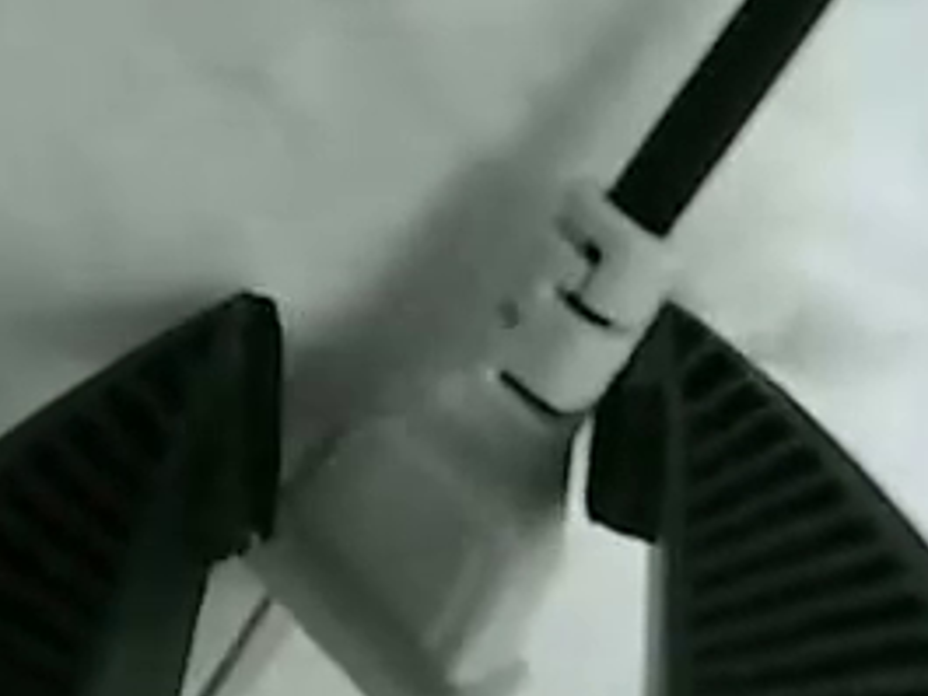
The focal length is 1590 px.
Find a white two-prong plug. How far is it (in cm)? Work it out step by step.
Pixel: (407, 557)
Edge pixels: (363, 424), (544, 589)
Size in pixels = sqrt((544 - 363)**2 + (589 - 424)**2) = 245 px
Physical size ~ 1.9 cm
Distance from the camera = focal length * physical size / size in pixels = 1590 * 1.9 / 245 = 12.3 cm
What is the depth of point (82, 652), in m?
0.09
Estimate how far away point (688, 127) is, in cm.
11.1
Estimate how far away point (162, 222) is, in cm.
11.9
